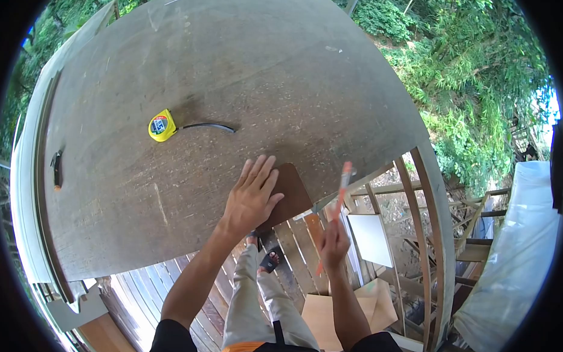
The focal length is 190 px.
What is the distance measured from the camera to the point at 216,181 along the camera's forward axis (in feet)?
1.271

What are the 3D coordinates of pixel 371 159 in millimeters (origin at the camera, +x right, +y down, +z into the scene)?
(232, -39, 437)

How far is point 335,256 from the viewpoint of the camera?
1.120ft

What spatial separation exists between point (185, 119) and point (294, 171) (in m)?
0.295

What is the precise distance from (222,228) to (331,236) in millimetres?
214

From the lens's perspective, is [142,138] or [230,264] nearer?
[142,138]

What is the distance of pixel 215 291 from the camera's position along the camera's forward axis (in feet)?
3.419

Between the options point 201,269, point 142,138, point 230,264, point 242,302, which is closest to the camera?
point 201,269

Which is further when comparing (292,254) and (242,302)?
(292,254)

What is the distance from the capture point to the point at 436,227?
0.544 metres

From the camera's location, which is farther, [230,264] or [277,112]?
[230,264]

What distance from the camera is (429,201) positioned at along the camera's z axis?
0.558 m

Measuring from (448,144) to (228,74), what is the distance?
6339 mm

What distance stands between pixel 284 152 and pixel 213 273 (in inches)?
11.57

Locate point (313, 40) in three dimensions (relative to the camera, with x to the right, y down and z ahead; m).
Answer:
(0.105, -0.439, 0.479)

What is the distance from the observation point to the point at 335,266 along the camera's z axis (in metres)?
0.340

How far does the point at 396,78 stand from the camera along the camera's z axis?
501 mm

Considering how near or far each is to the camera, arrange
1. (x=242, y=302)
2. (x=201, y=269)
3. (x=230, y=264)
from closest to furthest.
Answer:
(x=201, y=269) → (x=242, y=302) → (x=230, y=264)

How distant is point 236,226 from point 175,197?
6.85 inches

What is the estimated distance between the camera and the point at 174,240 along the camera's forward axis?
35.5 centimetres

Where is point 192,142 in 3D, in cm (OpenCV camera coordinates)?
(-20.8, -7.6, 39.2)

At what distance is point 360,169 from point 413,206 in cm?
49.1

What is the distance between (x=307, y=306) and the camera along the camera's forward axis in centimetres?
103.2
